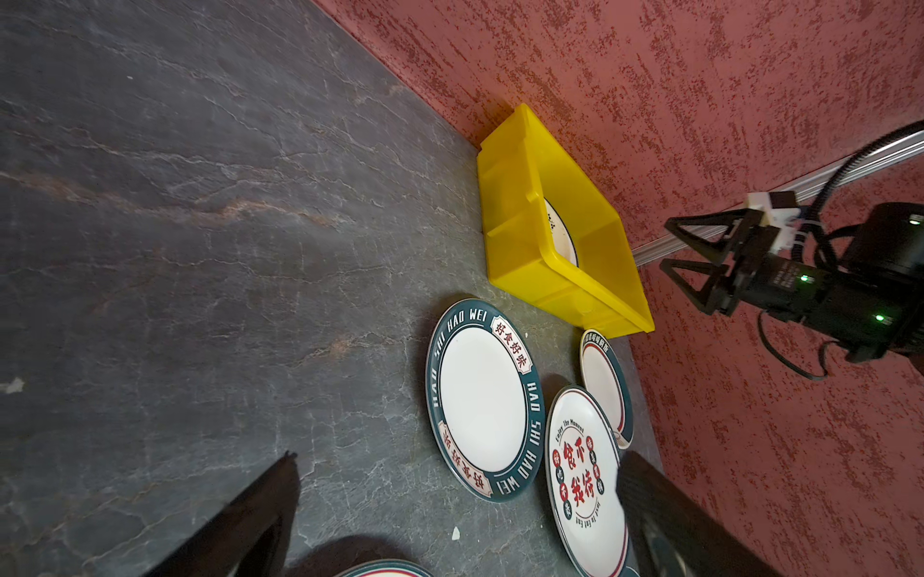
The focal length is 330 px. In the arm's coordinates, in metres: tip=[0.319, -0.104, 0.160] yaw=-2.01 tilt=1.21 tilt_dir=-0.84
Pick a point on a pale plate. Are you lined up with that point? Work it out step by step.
Pale plate: at (485, 405)
Where the gripper would land if lowered vertically: (268, 487)
Gap right in the picture ≈ 0.185 m
Gap up in the picture ≈ 0.072 m
Picture right, in the arm's axes = (cos(yaw), sin(yaw)) = (cos(-2.01), sin(-2.01)) = (-0.425, -0.905)
Picture up, in the arm's axes = (-sin(yaw), cos(yaw)) = (0.905, -0.425)
Move = gap right × picture right + gap up × picture up = 0.185 × (-0.425, -0.905) + 0.072 × (0.905, -0.425) = (-0.013, -0.198) m
Goal = tip + move = (0.319, -0.104) + (-0.013, -0.198) = (0.306, -0.302) m
Length of the move = √((-0.013)² + (-0.198)²) = 0.198 m
Lined up (within 0.02 m)? 0.198 ≥ 0.02, so no
